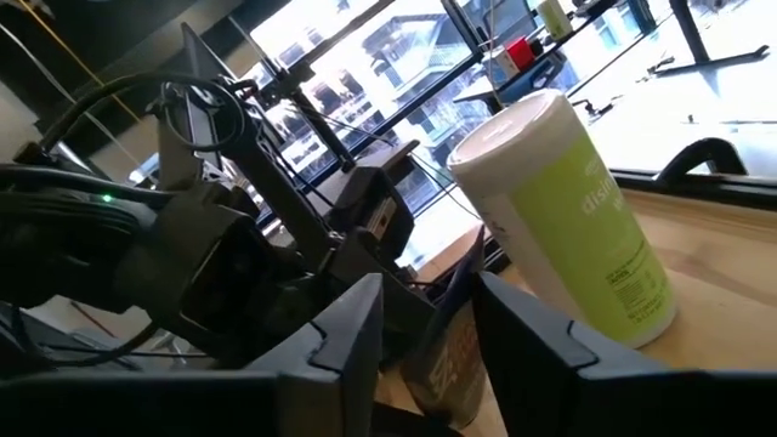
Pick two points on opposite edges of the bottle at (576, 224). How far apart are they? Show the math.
Physical size ≈ 9.8 cm
Opposite edges: (512, 262), (623, 198)
Apparent size = √((623 - 512)² + (262 - 198)²) = 128 px
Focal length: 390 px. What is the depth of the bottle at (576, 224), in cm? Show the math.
Depth = focal length · physical size / apparent size = 390 · 9.8 / 128 = 29.9 cm
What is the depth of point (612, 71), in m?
3.372
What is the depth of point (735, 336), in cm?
28.5
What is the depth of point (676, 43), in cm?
311.1
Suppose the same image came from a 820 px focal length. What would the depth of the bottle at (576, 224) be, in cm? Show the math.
Depth = focal length · physical size / apparent size = 820 · 9.8 / 128 = 62.8 cm
